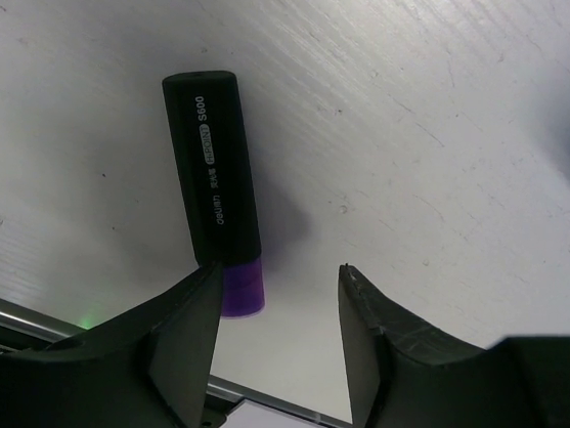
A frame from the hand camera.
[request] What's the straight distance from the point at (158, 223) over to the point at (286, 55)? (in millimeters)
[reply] 86
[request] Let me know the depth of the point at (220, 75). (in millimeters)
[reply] 130
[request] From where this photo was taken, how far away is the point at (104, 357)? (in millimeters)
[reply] 62
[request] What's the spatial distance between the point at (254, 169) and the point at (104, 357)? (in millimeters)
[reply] 105
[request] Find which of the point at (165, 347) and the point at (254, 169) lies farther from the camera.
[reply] point at (254, 169)
